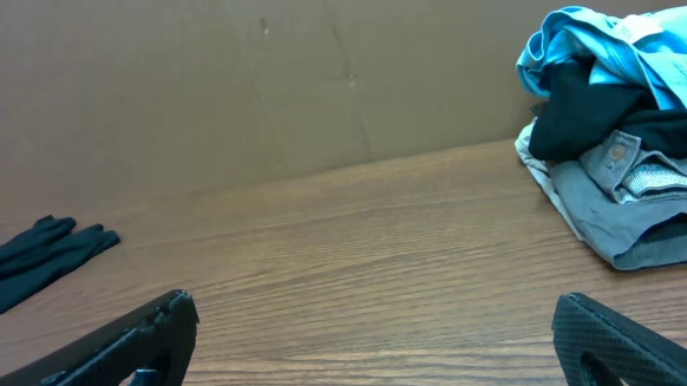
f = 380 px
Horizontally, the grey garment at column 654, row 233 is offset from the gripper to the right.
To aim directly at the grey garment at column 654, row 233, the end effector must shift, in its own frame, down.
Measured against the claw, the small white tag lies right.
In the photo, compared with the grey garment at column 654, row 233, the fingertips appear lower.
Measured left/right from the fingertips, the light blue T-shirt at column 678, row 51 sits 26.3 centimeters to the right.
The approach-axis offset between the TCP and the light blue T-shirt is 27.5 centimeters.
